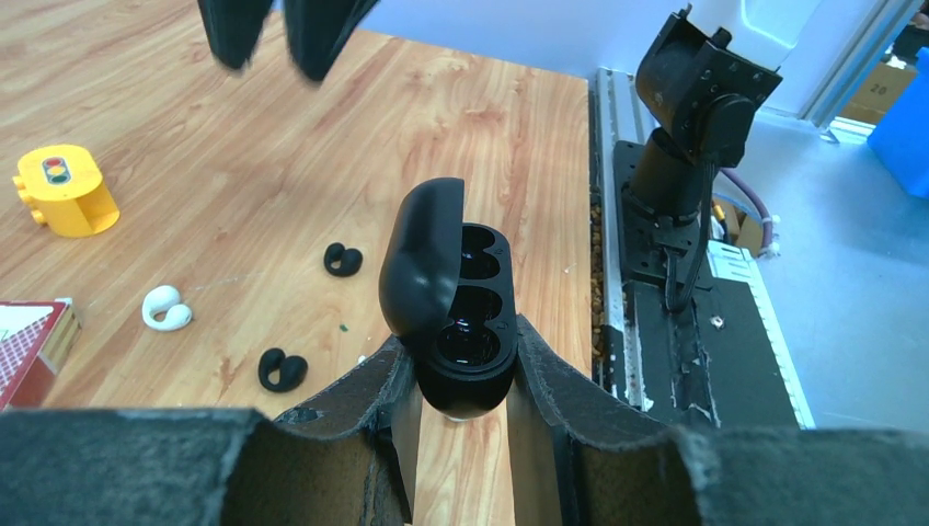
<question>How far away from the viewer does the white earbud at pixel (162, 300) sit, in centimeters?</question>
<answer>Looks like 26.6cm.</answer>
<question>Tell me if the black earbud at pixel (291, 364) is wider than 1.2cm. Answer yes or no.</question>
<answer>yes</answer>
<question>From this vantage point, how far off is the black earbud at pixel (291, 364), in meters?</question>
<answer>Estimated at 0.252m.</answer>
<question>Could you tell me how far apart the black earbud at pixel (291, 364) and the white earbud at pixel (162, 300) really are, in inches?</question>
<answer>Straight line: 3.4in.</answer>
